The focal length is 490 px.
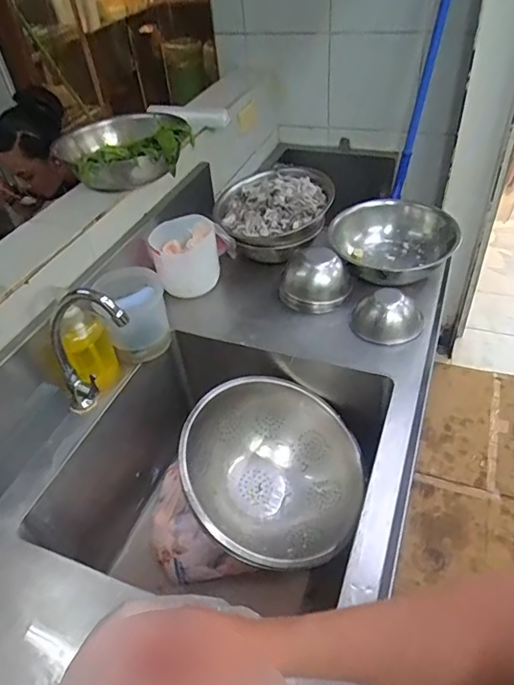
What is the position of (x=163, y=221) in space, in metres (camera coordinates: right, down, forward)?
(-0.224, -0.292, 1.178)

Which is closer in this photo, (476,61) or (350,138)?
(476,61)

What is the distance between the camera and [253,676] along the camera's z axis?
47.2 centimetres

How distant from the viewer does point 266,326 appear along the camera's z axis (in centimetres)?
110.0

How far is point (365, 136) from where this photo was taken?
1.740 m

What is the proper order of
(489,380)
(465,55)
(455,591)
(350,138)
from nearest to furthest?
(455,591) → (465,55) → (350,138) → (489,380)

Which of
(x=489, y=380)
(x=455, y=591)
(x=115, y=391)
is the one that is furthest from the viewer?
(x=489, y=380)

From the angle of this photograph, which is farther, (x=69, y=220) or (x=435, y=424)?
(x=435, y=424)

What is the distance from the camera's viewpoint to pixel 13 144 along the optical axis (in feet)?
4.255

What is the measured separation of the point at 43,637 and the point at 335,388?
2.154 feet

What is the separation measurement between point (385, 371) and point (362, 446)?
0.579ft

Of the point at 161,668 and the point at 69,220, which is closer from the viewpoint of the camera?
the point at 161,668

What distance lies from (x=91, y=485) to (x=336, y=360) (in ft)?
1.953

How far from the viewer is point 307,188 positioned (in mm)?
1253

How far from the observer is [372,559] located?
0.690 m

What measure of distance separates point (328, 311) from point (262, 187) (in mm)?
399

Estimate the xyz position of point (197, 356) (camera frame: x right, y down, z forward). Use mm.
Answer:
(-137, 31, 1121)

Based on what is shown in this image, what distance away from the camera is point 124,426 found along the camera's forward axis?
3.654 feet

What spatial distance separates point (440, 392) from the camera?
195.1 centimetres

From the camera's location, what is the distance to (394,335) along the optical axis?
101.1cm

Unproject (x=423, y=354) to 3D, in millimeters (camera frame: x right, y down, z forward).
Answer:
(338, 24, 993)

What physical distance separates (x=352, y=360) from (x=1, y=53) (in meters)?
2.260

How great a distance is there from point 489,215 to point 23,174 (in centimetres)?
150.5
